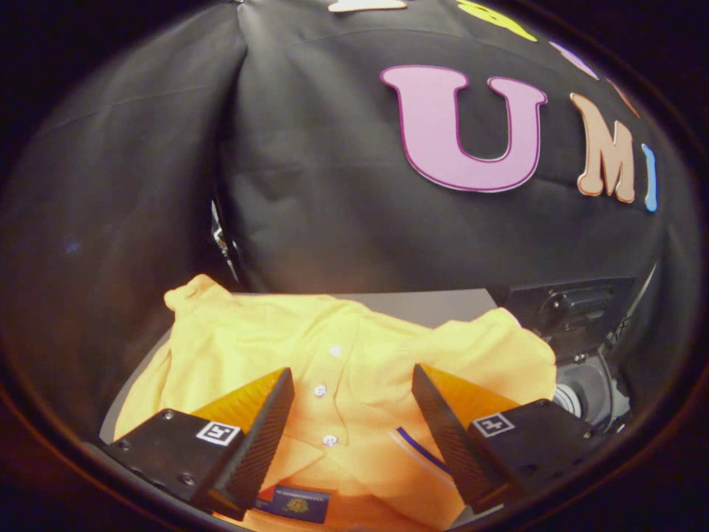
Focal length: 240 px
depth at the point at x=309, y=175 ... 17.2 in
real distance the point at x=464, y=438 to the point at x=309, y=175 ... 19.1 in
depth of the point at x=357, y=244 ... 19.6 in
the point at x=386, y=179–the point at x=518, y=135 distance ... 11.3 in
